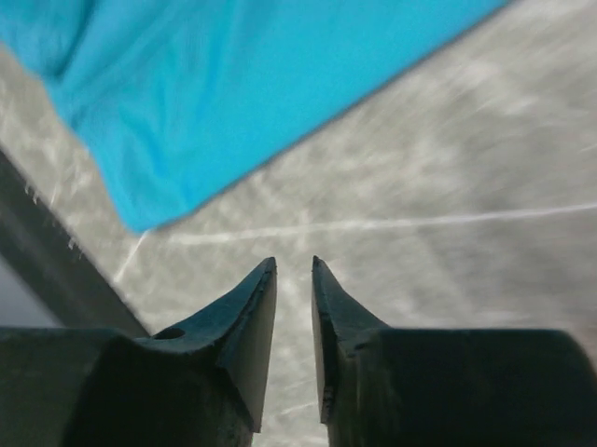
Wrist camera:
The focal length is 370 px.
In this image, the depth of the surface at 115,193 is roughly 28cm.
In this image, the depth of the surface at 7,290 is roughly 42cm.
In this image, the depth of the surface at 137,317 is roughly 36cm.
